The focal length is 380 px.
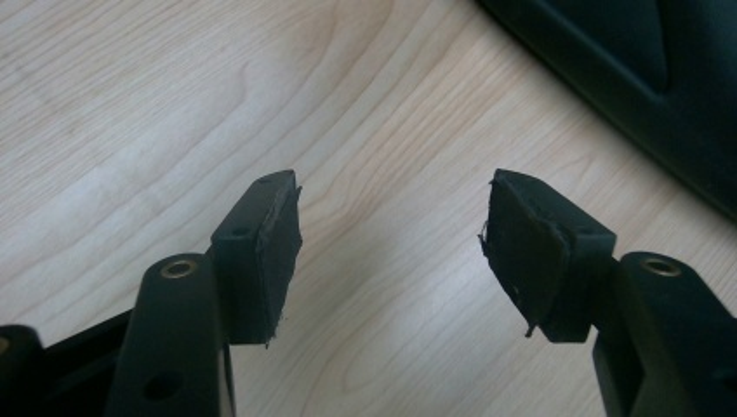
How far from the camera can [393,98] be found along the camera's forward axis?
17.0 cm

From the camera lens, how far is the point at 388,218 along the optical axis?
161 mm

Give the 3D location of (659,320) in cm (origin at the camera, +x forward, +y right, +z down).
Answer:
(5.9, 4.6, 1.8)

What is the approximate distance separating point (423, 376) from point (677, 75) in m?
0.164

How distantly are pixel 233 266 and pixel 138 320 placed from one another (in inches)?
0.77

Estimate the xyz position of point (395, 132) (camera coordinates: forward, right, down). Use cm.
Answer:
(16.8, 1.2, -3.4)

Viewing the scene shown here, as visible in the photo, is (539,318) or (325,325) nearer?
(539,318)

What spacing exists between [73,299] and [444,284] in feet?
0.471

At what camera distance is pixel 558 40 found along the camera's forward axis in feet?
0.543

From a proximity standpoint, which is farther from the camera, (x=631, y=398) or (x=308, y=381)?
(x=308, y=381)

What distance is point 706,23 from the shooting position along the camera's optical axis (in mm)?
150

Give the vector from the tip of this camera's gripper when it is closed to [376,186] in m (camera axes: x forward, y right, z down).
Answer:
(0.055, -0.001, -0.005)

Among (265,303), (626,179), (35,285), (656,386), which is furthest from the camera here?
(626,179)

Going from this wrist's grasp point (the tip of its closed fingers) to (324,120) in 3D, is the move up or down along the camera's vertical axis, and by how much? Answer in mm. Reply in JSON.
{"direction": "up", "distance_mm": 34}

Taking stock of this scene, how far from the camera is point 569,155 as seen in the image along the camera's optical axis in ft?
0.582

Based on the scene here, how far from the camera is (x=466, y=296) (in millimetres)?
160

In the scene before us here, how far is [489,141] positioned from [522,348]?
0.092 meters

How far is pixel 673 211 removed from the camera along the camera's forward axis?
180 mm

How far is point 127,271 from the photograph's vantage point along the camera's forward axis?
0.144 metres

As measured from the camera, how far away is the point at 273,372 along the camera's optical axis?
5.70 inches

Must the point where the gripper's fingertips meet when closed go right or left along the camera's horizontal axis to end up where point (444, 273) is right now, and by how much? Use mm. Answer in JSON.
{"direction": "right", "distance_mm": 27}

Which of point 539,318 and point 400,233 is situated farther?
point 400,233

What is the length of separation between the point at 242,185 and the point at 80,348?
9.5cm

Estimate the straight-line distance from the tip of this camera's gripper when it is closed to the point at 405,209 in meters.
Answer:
0.056

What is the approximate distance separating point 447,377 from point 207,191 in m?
0.123

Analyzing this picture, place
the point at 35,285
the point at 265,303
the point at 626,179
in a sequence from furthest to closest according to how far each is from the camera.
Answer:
the point at 626,179
the point at 35,285
the point at 265,303

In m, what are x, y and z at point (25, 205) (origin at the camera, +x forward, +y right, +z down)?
(0.143, -0.131, -0.001)
